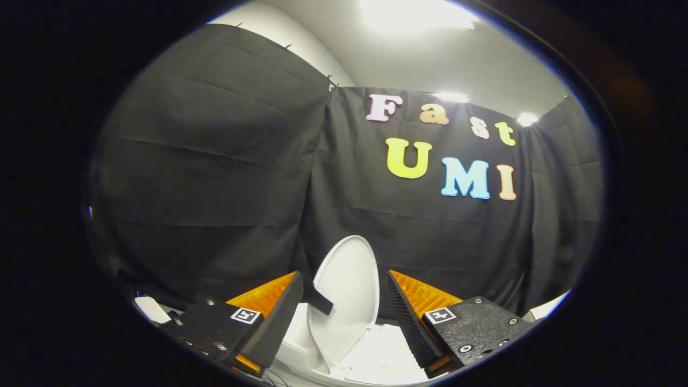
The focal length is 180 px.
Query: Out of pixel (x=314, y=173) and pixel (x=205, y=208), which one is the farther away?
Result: Pixel (x=314, y=173)
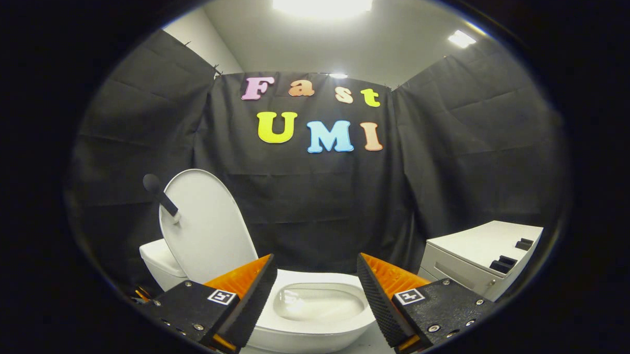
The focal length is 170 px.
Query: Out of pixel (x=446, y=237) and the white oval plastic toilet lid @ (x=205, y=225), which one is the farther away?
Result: Pixel (x=446, y=237)
